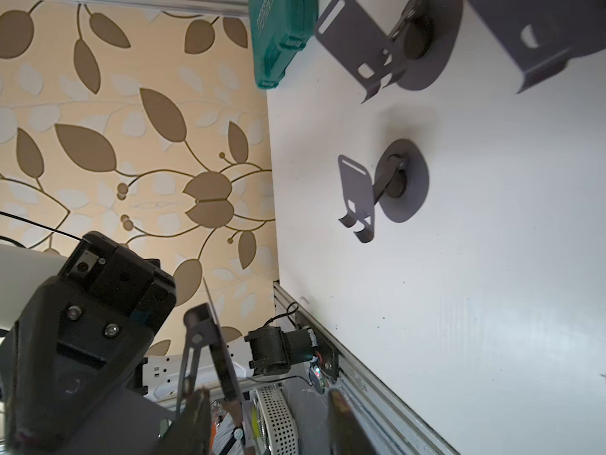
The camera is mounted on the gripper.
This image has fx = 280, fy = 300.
Looking down the gripper's axis, the fingertips are behind the cropped stand located at <578, 26> by 11.5cm.
The distance from the fingertips to the open stand located at <356, 191> is 25.7cm.
To grasp the cropped stand located at <578, 26>, the jaws have to slide right.
